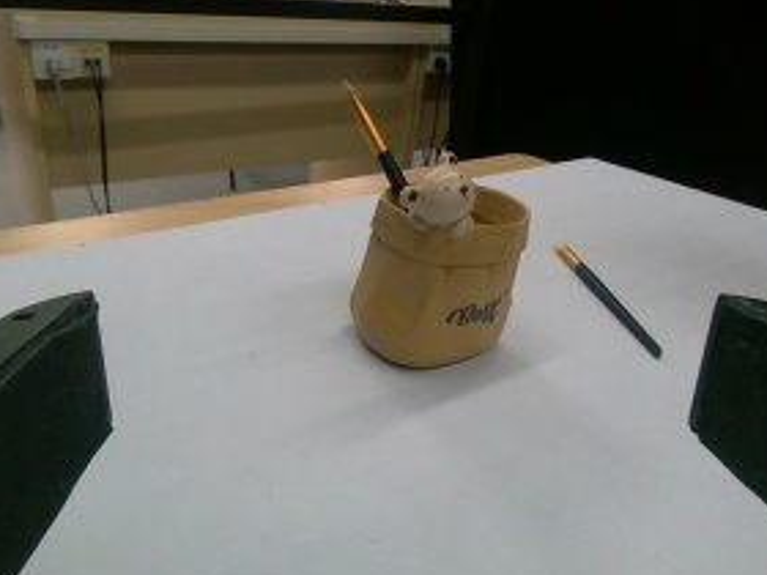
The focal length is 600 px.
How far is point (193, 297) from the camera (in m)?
0.354
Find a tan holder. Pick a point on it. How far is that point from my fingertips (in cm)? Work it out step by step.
Where the fingertips would meet: pixel (390, 317), depth ~ 11.2 cm
Tan holder: pixel (436, 297), depth ~ 28.1 cm
Ahead = object depth - fingertip depth = 28.1 - 11.2 = 16.9 cm
Right of the fingertips ~ 3.7 cm
Down from the fingertips ~ -0.7 cm
Distance = sqrt(ahead**2 + right**2 + down**2) = sqrt(16.9**2 + 3.7**2 + (-0.7)**2) = 17.3 cm
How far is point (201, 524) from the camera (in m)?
0.212
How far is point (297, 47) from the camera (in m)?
1.673
